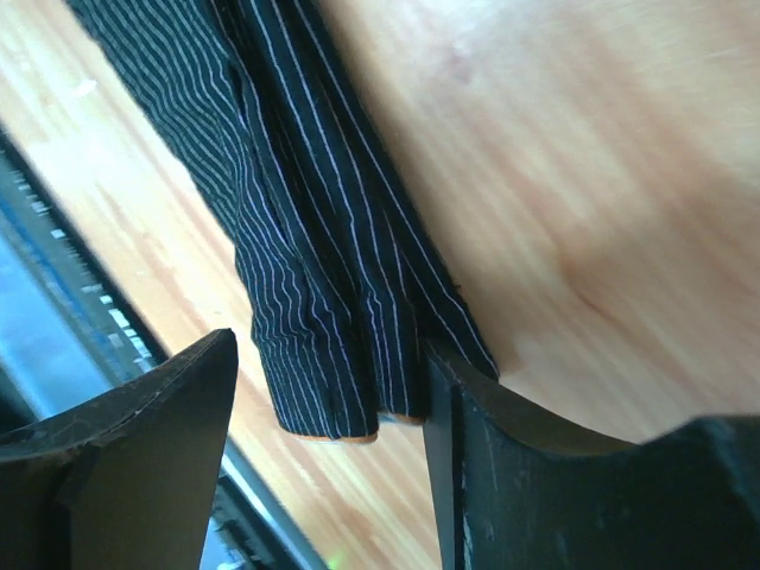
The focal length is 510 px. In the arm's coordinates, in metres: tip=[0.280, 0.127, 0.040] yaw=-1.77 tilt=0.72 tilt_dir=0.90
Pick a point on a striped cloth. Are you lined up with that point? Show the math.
Striped cloth: pixel (226, 64)
Where the gripper would land if it went straight down: (326, 342)
Gap right in the picture ≈ -0.044 m
Gap up in the picture ≈ 0.071 m
Picture right, in the arm's axes = (cos(yaw), sin(yaw)) = (cos(-1.77), sin(-1.77)) = (-0.198, -0.980)
Picture up, in the arm's axes = (-sin(yaw), cos(yaw)) = (0.980, -0.198)
Move = gap right × picture right + gap up × picture up = -0.044 × (-0.198, -0.980) + 0.071 × (0.980, -0.198) = (0.078, 0.029) m
Goal = tip + move = (0.280, 0.127) + (0.078, 0.029) = (0.358, 0.156) m
Length of the move = √(0.078² + 0.029²) = 0.083 m
Lined up (within 0.02 m)? 0.083 ≥ 0.02, so no
